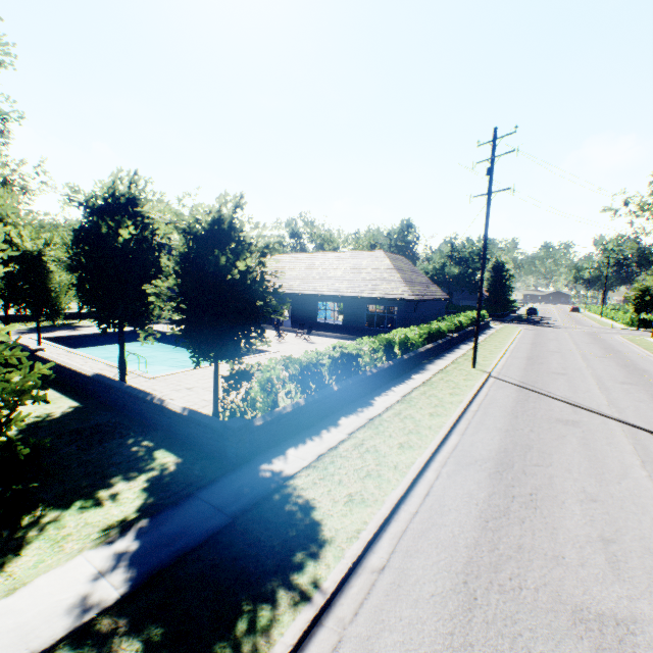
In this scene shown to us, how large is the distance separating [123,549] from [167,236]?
34.7 ft

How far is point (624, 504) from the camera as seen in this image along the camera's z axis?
652cm

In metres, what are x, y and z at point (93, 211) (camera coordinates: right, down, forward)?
(-8.08, -3.98, 11.32)

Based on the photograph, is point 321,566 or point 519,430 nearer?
point 321,566

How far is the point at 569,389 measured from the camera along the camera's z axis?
14.5m

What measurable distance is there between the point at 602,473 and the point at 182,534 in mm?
9070

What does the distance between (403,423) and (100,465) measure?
7.76m

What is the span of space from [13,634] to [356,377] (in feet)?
32.0

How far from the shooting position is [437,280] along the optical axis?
61.2 m

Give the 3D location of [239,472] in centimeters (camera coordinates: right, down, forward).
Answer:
(-186, 312, 696)

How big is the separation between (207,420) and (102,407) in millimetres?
5080

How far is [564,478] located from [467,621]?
4908 mm

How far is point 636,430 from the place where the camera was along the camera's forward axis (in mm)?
10227

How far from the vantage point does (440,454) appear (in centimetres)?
829

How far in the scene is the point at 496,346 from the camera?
2489 cm

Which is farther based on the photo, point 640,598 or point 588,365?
point 588,365

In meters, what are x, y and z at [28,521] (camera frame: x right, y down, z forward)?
(-5.02, 3.28, 5.49)

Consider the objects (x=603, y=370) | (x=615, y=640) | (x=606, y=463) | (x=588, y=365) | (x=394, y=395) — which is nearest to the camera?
(x=615, y=640)

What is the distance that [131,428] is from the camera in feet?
29.7

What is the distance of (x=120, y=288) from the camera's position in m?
11.9

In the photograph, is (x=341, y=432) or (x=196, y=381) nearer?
(x=341, y=432)

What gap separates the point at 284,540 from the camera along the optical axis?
5.16m

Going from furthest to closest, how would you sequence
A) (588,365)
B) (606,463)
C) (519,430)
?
(588,365)
(519,430)
(606,463)
